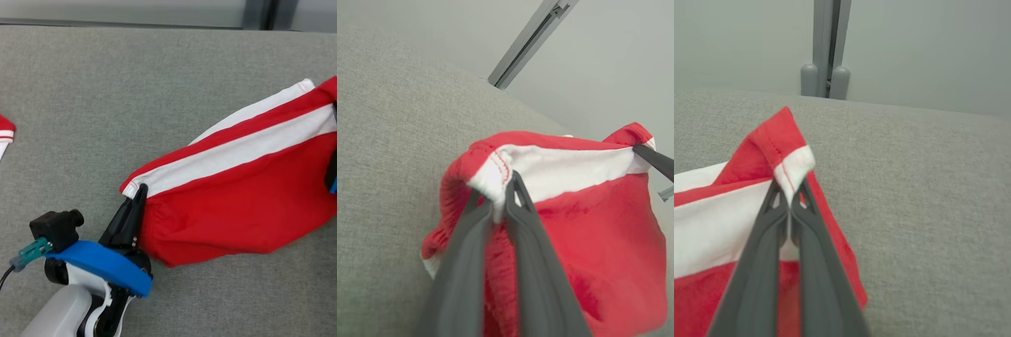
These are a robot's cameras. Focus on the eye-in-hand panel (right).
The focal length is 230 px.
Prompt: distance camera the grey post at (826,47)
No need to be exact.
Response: 47 cm

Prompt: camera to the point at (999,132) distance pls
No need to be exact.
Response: 26 cm

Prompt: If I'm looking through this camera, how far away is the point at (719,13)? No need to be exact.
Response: 41 cm

